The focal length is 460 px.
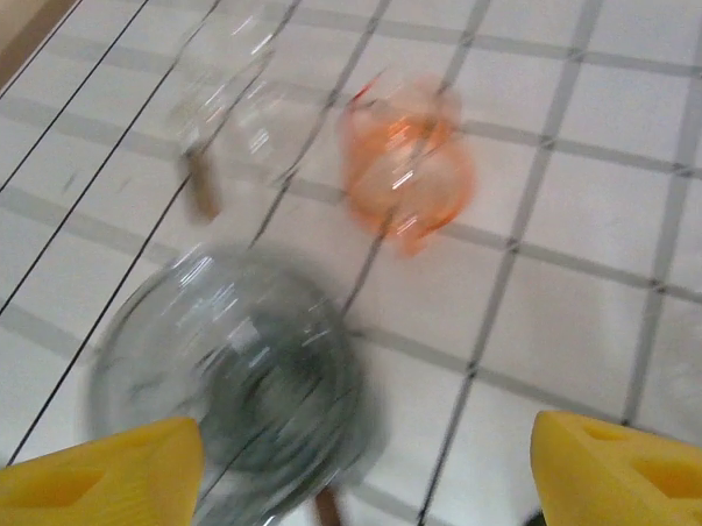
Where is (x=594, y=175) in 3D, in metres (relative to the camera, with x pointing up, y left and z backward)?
(0.069, -0.191, -0.357)

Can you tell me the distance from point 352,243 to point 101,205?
25.4 centimetres

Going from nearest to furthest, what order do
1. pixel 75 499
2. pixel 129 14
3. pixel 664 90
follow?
pixel 75 499 < pixel 664 90 < pixel 129 14

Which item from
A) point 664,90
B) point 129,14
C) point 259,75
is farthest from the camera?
point 129,14

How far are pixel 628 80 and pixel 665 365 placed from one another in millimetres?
243

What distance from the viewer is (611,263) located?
12.83 inches

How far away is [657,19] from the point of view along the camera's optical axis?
0.407m

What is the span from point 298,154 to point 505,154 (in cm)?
18.1

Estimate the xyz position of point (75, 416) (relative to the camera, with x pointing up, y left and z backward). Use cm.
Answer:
(-12.0, 21.6, -35.6)

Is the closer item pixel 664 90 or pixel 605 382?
pixel 605 382

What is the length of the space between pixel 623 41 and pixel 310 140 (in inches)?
11.50

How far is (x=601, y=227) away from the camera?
13.32 inches

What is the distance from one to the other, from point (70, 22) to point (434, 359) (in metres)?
0.610

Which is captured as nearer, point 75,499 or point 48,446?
point 75,499

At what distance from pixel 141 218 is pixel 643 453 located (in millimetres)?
435

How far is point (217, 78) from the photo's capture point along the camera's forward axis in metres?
0.485

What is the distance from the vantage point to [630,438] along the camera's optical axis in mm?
75

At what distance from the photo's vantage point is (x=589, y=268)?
1.075ft

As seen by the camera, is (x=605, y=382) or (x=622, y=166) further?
(x=622, y=166)

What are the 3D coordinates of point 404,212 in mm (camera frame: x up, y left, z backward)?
(41, -44, -374)

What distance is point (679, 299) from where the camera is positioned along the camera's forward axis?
12.08 inches

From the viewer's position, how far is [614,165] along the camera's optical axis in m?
0.357

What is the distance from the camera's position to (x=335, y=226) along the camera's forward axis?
38.3 cm
